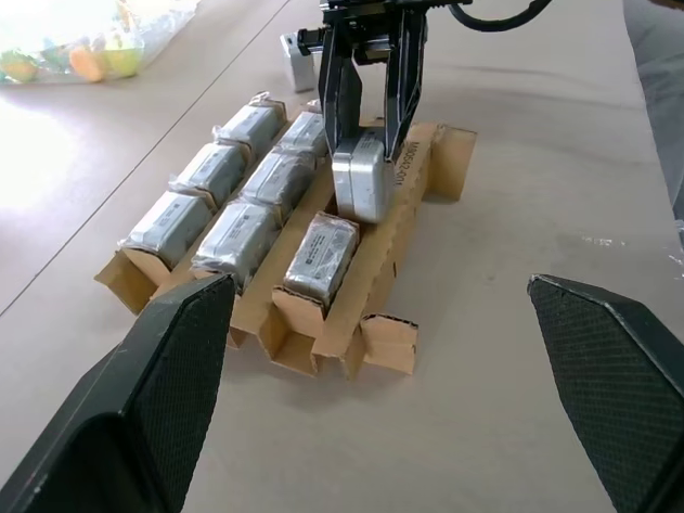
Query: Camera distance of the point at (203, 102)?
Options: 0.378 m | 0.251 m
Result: 0.378 m
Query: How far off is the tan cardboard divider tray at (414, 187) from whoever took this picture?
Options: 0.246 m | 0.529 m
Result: 0.246 m
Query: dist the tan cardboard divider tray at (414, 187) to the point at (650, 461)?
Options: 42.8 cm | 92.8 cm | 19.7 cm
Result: 19.7 cm
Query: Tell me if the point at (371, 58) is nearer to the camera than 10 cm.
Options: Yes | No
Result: No
